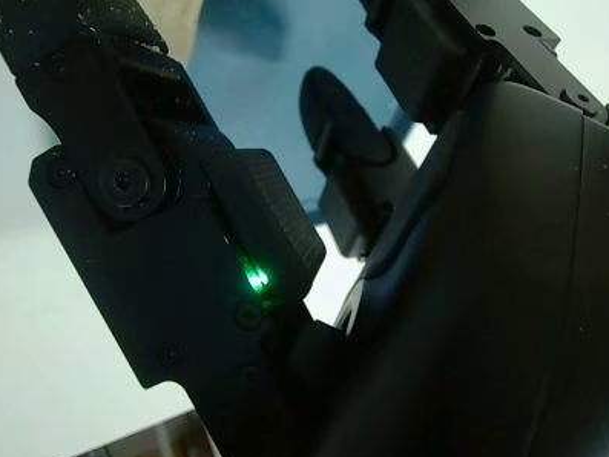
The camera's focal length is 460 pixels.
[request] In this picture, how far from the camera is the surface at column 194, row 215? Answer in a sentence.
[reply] Along the camera's viewing axis, the surface at column 194, row 215 is 7.0 centimetres out.
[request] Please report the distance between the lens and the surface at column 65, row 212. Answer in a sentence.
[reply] The depth of the surface at column 65, row 212 is 7.2 centimetres.
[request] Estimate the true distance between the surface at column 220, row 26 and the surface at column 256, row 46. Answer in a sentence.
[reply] The surface at column 220, row 26 and the surface at column 256, row 46 sit about 1.9 centimetres from each other.
